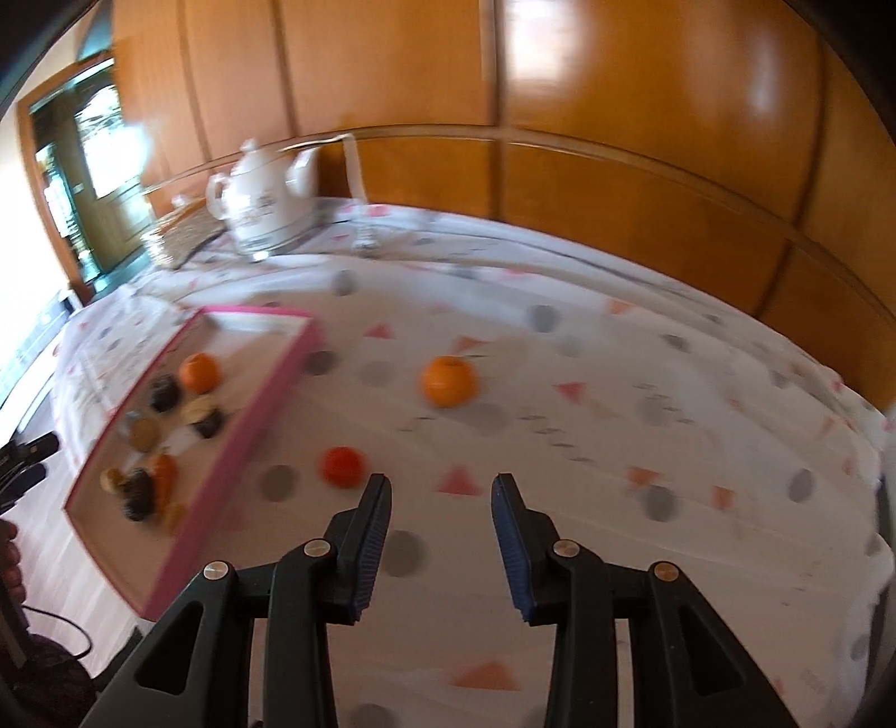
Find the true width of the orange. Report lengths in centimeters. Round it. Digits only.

5

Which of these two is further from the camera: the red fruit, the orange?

orange

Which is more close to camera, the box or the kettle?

box

